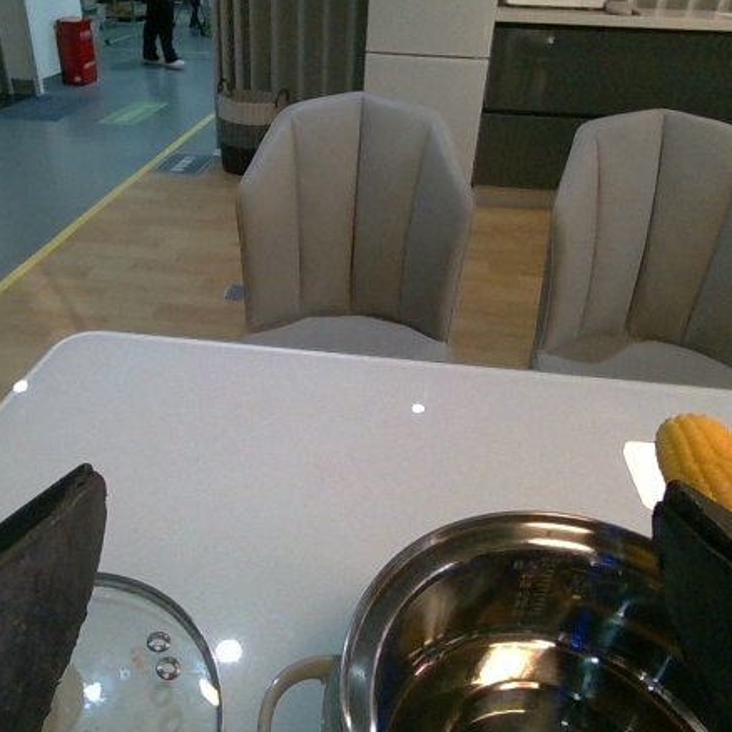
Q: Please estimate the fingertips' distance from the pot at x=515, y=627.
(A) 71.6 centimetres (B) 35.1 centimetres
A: B
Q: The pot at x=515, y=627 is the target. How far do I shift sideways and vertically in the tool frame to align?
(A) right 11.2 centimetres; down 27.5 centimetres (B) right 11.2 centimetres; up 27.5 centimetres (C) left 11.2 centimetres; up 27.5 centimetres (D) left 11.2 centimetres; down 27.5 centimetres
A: A
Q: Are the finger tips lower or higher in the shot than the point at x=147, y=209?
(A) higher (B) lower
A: B
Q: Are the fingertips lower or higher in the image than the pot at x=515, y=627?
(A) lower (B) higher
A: B
